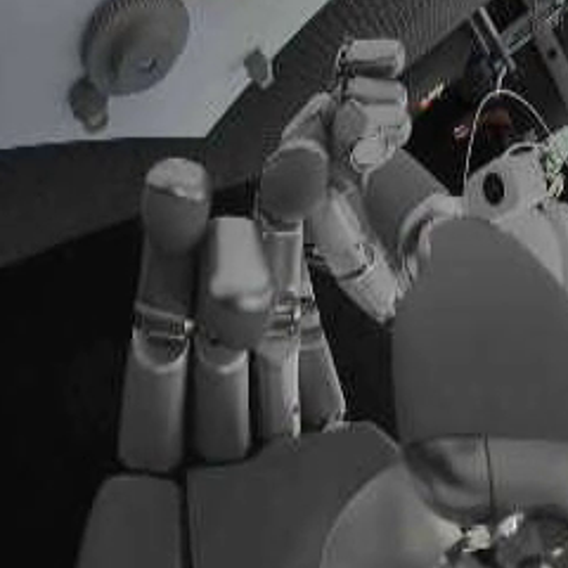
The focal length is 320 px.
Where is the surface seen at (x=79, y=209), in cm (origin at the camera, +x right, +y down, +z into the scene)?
(-19.6, -5.0, 27.1)

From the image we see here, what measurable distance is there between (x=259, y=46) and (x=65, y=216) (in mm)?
213

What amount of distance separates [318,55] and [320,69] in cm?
3.9

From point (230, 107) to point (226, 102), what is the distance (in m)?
0.023

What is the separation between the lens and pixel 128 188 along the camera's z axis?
1.019 ft

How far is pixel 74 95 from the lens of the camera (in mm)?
150

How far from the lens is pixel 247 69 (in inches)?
9.57

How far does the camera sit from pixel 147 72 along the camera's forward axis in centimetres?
15.3

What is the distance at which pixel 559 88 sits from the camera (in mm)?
777

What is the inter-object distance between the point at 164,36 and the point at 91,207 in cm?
19.6

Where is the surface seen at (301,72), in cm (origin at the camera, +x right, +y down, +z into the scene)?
(1.5, -19.4, 33.4)

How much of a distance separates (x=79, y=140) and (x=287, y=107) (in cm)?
28.3

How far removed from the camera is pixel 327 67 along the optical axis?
36.0 centimetres

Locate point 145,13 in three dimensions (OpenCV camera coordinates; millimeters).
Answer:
(-72, -100, 125)

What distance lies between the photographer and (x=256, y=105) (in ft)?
1.128

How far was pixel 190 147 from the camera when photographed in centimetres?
33.1

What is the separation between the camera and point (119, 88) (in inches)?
6.14
